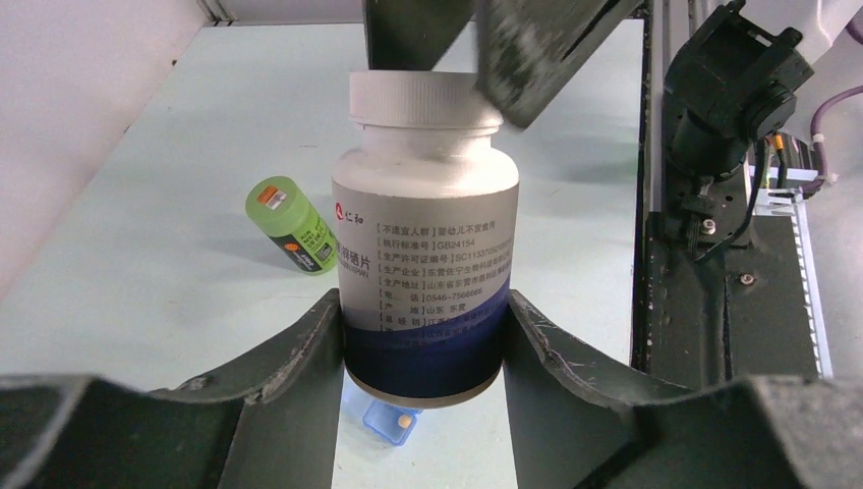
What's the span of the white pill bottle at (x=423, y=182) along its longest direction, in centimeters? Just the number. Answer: 8.5
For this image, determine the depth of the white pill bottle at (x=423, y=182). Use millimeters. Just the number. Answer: 99
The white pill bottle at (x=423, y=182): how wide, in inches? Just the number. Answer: 1.8
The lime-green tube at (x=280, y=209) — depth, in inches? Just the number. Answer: 14.8
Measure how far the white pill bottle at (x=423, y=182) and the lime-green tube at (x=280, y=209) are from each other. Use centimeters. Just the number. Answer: 30.6
